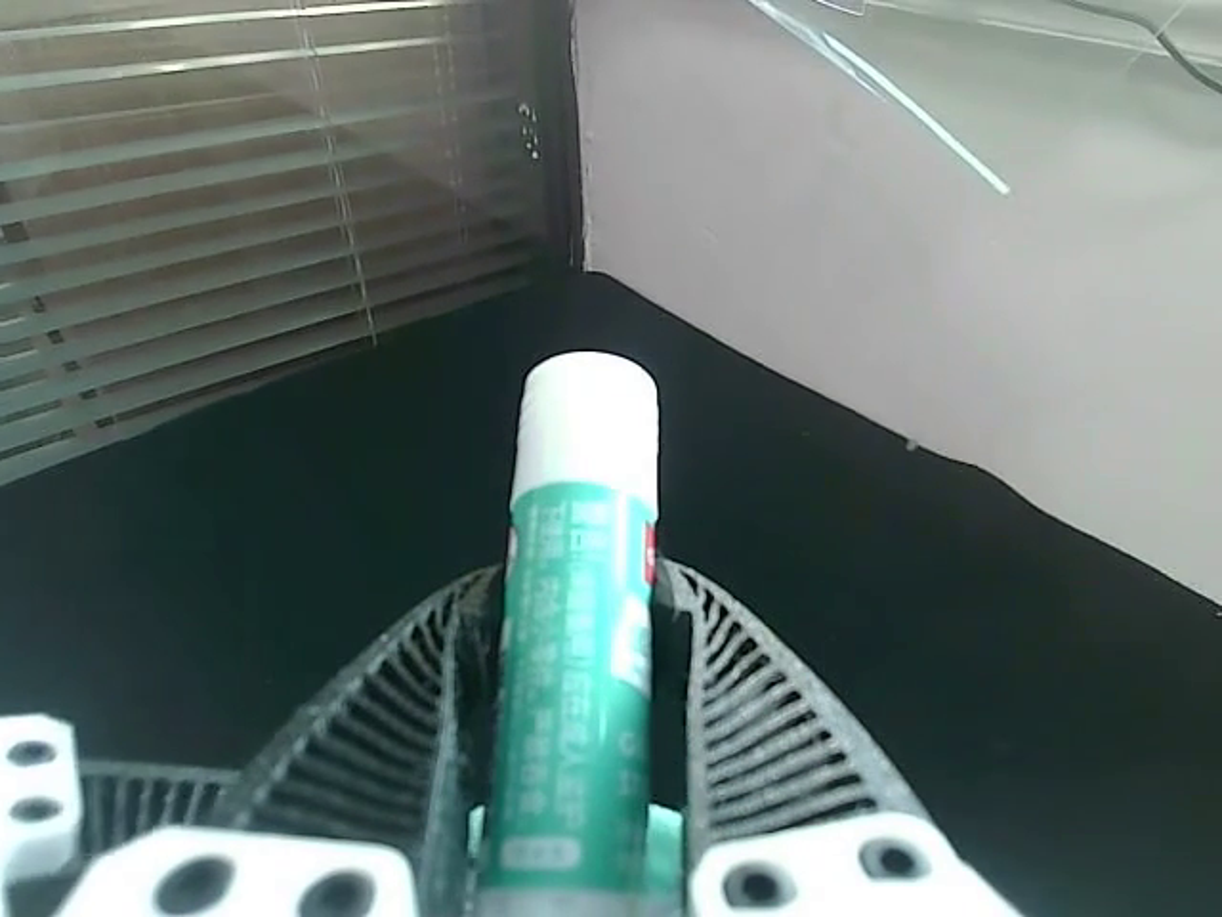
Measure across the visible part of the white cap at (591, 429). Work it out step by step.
Real size ≈ 2.2 cm
Edges: (520, 425), (657, 434)
Apparent size = √((657 − 520)² + (434 − 425)²) = 137 px
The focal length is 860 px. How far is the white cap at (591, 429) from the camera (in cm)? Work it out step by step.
Distance from the camera = focal length × real size ÷ apparent size = 860 × 2.2 ÷ 137 = 13.8 cm
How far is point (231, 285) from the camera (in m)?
0.62
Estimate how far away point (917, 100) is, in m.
0.43
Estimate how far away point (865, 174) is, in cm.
48.8
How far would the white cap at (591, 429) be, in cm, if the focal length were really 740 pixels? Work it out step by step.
Distance from the camera = focal length × real size ÷ apparent size = 740 × 2.2 ÷ 137 = 11.9 cm
